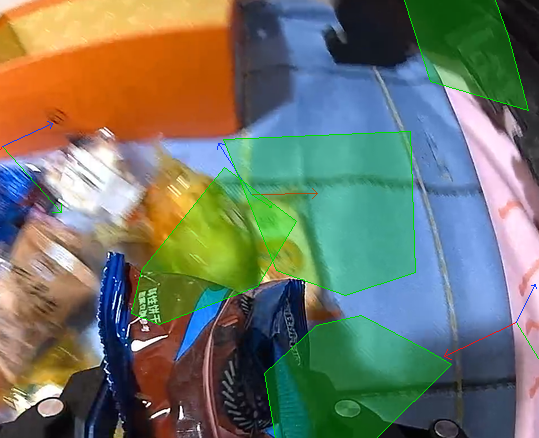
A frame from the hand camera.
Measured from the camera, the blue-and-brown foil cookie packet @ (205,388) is 0.078 metres away.
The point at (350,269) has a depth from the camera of 0.240 metres.
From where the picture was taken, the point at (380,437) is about 0.063 metres away.
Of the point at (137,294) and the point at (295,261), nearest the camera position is the point at (137,294).
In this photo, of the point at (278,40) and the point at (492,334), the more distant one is the point at (278,40).
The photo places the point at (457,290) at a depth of 0.233 metres.
